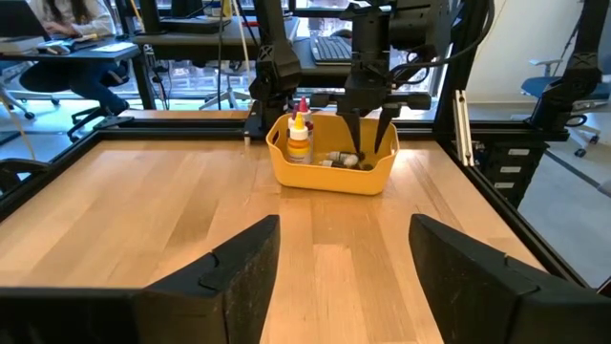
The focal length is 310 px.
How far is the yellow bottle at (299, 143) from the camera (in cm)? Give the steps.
Actual span ≈ 7.7 cm
Edge pixels: (299, 113), (299, 162)
Span in pixels = 162 - 113 = 49 px
Distance = focal length · actual span / span in pixels = 310 · 7.7 / 49 = 48.7 cm
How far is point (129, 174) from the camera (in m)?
0.526
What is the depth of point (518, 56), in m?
2.795
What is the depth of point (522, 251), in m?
0.401
